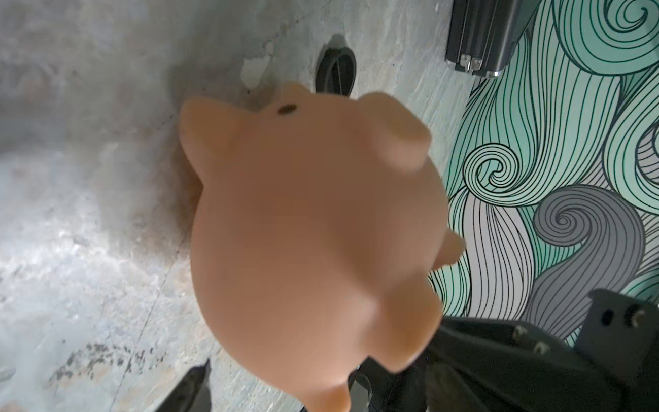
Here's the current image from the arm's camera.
Say whether pixel column 399, row 95 is located less than 70 cm from the camera that shot this. True or false?
Answer: true
Would you say pixel column 612, row 176 lies more than 30 cm from where the camera is? True or false?
Answer: true
How far is pixel column 102, row 243 from me, looking through this camera (centimetres)? Use a full sentence.
Answer: The camera sees pixel column 102, row 243 at a depth of 12.8 cm.
Any idea how far pixel column 399, row 95 is from pixel column 612, row 176 (centimetres)? Use a full sentence.
Answer: Pixel column 399, row 95 and pixel column 612, row 176 are 50.2 cm apart.
how far away is pixel column 104, row 45 from pixel column 102, row 243
Report lengths in centimetres. Reply in plain English.
Answer: Straight-line distance, pixel column 102, row 243 to pixel column 104, row 45: 6.7 cm.
What's the depth to pixel column 334, row 246 (centimetres)? Use a full sentence.
Answer: From where the picture was taken, pixel column 334, row 246 is about 10.8 cm away.
Between pixel column 561, row 143 and pixel column 104, row 45, what's closest to the camera? Use a full sentence.
Answer: Comparing how far pixel column 561, row 143 and pixel column 104, row 45 are from the camera, the nearer is pixel column 104, row 45.
